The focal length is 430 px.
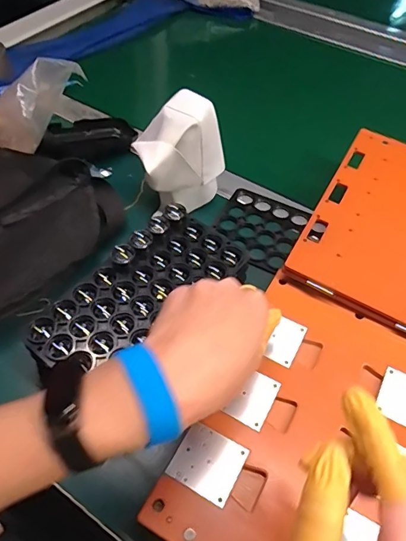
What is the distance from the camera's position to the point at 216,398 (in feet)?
0.836

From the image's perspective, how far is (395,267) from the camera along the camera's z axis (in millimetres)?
409

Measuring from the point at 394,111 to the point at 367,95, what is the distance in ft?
0.185

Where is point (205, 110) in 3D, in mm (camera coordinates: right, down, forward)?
(3, -165, 446)

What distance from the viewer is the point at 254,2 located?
0.820m

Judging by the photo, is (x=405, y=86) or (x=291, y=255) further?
(x=405, y=86)

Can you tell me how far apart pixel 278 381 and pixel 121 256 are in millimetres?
174

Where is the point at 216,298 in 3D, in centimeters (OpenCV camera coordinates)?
(0.9, 1.8, 28.9)

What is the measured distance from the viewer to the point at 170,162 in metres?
0.446

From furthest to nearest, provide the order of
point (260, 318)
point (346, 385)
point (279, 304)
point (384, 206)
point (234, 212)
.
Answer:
point (234, 212) > point (384, 206) > point (279, 304) > point (346, 385) > point (260, 318)

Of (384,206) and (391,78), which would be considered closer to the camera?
(384,206)

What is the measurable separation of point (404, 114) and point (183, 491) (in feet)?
2.441

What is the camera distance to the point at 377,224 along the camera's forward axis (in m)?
0.438

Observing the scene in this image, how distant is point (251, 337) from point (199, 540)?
0.470ft

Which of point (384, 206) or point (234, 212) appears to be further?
point (234, 212)

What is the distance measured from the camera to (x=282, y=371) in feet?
1.197

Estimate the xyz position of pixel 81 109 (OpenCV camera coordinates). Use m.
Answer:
(-0.179, -0.236, 0.638)

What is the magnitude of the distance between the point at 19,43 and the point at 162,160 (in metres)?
0.487

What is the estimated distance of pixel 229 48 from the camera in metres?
0.860

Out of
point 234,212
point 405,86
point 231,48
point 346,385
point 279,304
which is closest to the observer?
point 346,385

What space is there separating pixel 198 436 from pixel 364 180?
31.8 centimetres

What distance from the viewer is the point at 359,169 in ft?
1.565

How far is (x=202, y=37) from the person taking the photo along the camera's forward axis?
0.860 meters
